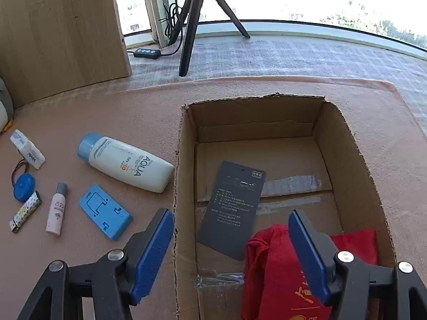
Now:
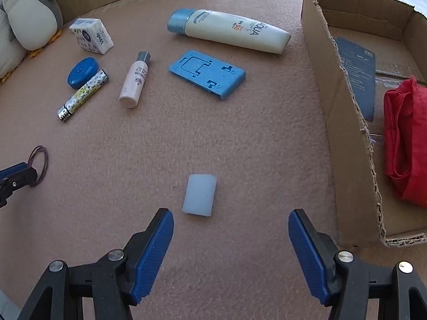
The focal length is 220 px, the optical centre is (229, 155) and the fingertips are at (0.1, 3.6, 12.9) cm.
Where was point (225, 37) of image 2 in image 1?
[117, 175]
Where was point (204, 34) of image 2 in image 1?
[103, 169]
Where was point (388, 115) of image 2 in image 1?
[248, 264]
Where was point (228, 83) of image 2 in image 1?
[116, 227]
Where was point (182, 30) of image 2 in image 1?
[87, 161]
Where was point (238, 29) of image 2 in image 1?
[124, 169]
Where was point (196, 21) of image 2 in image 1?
[95, 156]
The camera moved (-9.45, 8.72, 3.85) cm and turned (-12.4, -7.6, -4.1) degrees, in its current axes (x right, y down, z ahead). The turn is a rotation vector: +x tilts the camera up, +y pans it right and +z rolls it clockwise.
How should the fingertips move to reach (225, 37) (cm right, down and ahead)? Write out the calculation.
Match in image 1: (117, 175)
Lens distortion: too large to triangulate
Estimated depth ≈ 20.7 cm
Right of the camera ≈ -0.5 cm
Down from the camera ≈ -12.4 cm
From the fingertips = (right, down, depth) − fingertips = (-0.5, -12.4, 20.7) − (0.1, 3.6, 12.9) = (-0.6, -16.0, 7.8) cm
Between the fingers? no
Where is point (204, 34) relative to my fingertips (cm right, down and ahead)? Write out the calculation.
Match in image 1: (103, 169)
Lens distortion: too large to triangulate
Estimated depth ≈ 21.4 cm
Right of the camera ≈ -2.8 cm
Down from the camera ≈ -13.3 cm
From the fingertips = (right, down, depth) − fingertips = (-2.8, -13.3, 21.4) − (0.1, 3.6, 12.9) = (-2.9, -16.9, 8.5) cm
Between the fingers? no
